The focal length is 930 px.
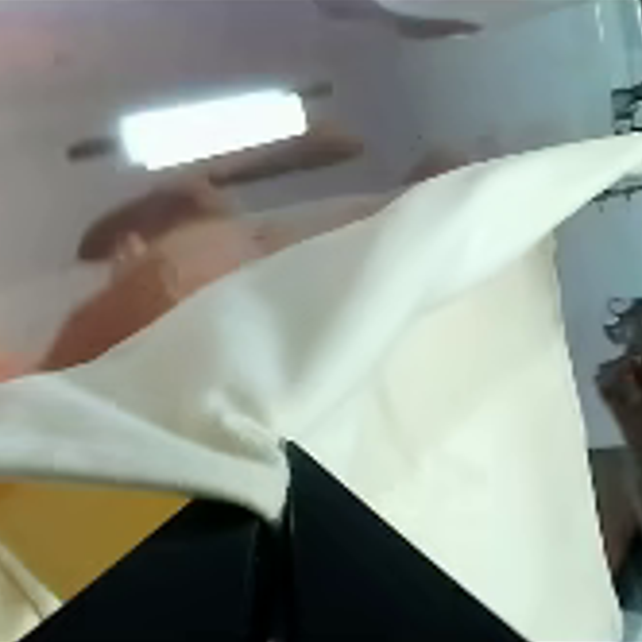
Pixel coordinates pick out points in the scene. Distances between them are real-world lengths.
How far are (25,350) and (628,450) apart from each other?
0.689 m

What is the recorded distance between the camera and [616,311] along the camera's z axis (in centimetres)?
87.2

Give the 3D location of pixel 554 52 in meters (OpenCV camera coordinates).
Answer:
(0.190, -0.220, 0.772)

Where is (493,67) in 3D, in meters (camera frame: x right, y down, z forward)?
(0.121, -0.178, 0.662)

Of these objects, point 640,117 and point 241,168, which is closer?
point 241,168

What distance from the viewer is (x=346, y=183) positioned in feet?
1.594

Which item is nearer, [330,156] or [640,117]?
[330,156]

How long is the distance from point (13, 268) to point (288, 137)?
0.178 m

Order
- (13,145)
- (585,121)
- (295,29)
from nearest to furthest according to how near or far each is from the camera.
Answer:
1. (13,145)
2. (295,29)
3. (585,121)

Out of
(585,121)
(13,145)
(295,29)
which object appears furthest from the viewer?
(585,121)

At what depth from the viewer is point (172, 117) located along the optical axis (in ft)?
1.244

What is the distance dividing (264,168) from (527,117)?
1.145 feet

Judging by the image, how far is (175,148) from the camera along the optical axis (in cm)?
37.9

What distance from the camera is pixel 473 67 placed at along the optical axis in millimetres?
634

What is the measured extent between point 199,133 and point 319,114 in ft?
0.316

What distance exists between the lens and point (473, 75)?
0.633 m

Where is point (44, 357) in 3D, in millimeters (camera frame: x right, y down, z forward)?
(-95, 13, 314)

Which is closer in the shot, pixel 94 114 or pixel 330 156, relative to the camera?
pixel 94 114

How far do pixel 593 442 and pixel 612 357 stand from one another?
0.312 feet

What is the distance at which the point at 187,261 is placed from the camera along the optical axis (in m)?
0.379

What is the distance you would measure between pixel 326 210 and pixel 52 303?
18.5 centimetres

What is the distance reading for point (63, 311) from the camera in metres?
0.323

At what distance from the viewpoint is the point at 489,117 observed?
25.60 inches
